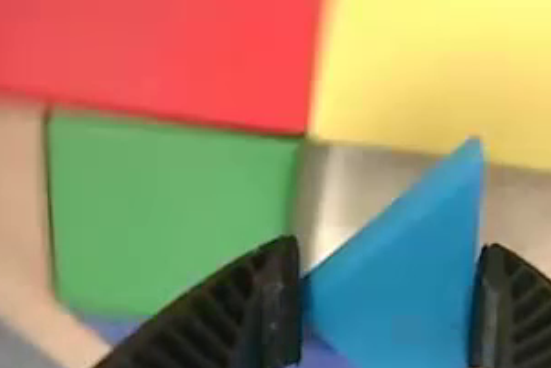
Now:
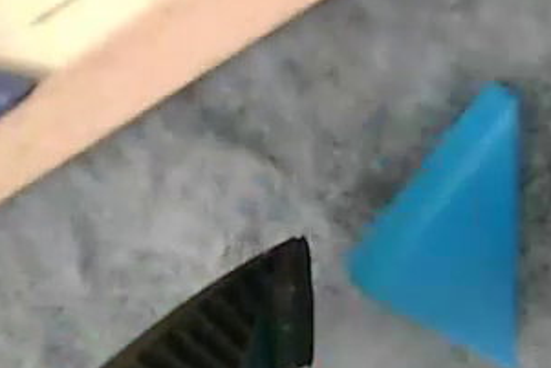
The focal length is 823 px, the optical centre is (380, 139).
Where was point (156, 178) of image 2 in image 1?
out of view
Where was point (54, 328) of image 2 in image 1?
out of view
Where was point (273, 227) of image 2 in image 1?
out of view
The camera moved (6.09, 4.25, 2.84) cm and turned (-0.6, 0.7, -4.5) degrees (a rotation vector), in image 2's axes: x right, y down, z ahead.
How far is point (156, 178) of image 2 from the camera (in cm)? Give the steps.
Same point in image 1: out of view, so can't triangulate
Estimated depth ≈ 12.8 cm
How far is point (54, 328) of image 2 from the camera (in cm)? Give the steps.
Same point in image 1: out of view, so can't triangulate
Estimated depth ≈ 14.4 cm
